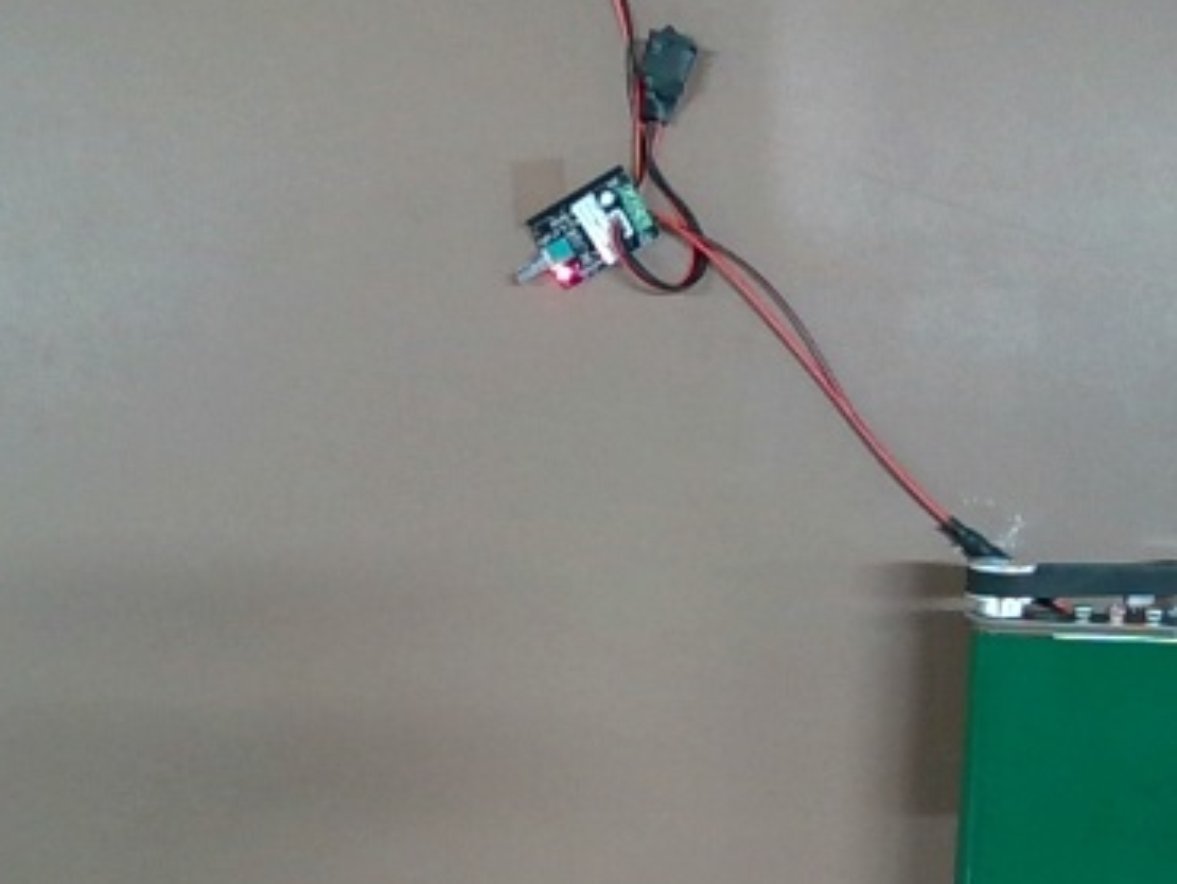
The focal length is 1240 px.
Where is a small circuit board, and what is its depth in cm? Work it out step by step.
Pixel: (580, 236)
Edge pixels: (520, 271), (641, 201)
Size in pixels = √((641 - 520)² + (271 - 201)²) = 140 px
Real size ≈ 6.2 cm
Depth = focal length × real size / size in pixels = 1240 × 6.2 / 140 = 54.9 cm
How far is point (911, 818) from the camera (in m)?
0.569
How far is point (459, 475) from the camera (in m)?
0.561
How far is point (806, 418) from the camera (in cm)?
55.4
